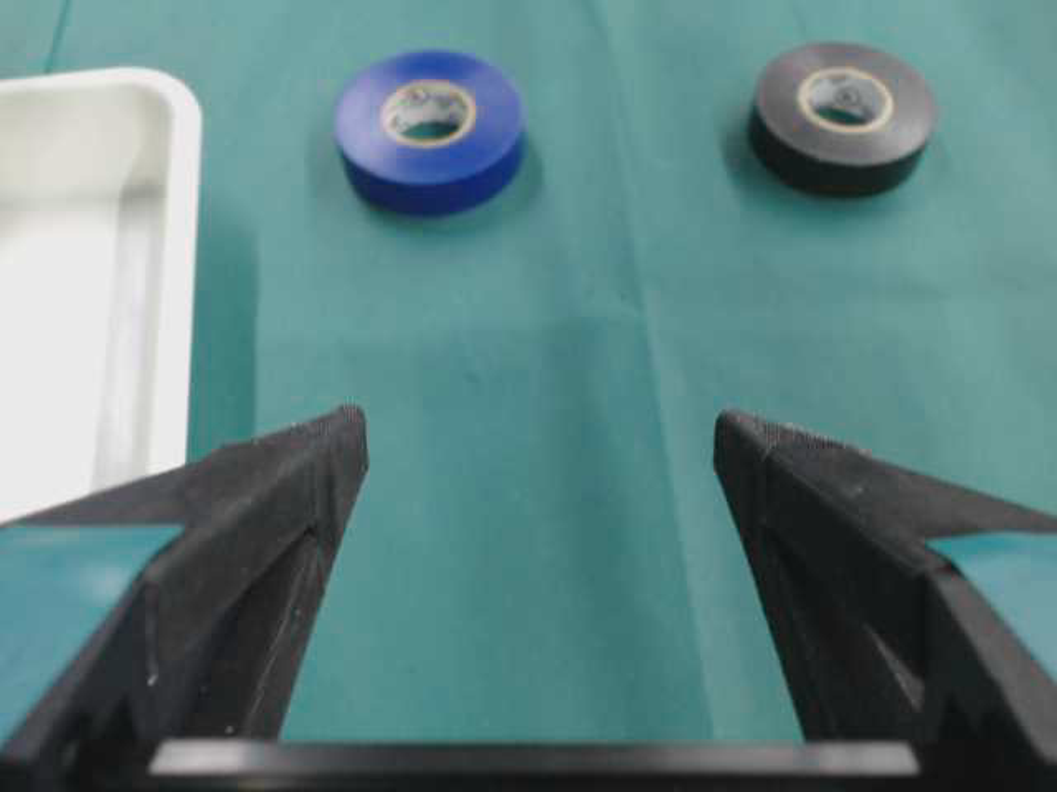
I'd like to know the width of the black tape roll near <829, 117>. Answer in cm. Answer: around 6.9 centimeters
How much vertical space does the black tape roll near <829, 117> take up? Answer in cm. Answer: around 2.0 centimeters
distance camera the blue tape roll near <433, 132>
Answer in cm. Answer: around 42.9 centimeters
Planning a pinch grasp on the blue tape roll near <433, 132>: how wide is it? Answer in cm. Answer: around 7.3 centimeters
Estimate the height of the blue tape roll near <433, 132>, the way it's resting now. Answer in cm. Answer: around 1.9 centimeters
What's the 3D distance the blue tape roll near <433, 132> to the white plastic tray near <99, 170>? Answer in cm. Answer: around 13.4 centimeters
